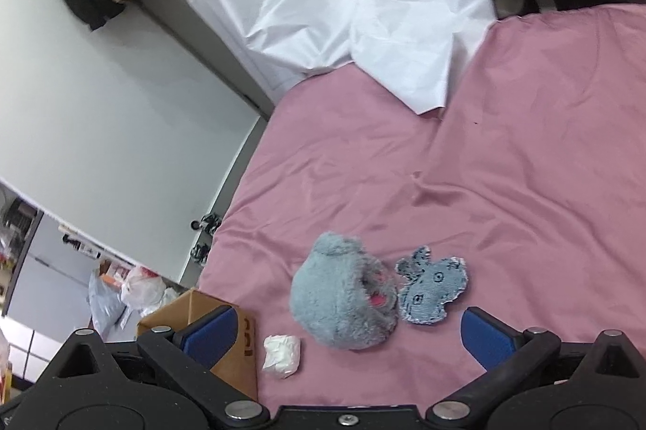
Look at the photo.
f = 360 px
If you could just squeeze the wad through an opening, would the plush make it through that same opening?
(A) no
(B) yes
(A) no
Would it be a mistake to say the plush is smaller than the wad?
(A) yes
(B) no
(A) yes
